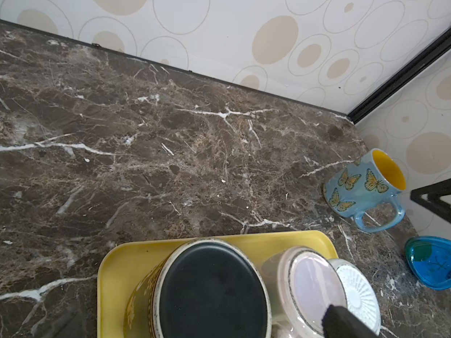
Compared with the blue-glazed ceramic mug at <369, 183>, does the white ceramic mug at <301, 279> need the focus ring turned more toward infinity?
no
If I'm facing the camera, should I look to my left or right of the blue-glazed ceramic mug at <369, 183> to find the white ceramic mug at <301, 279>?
right
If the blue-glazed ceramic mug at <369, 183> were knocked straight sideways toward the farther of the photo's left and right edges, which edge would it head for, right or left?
left
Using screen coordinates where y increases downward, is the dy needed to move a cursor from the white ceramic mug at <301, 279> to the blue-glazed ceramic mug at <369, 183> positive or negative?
negative
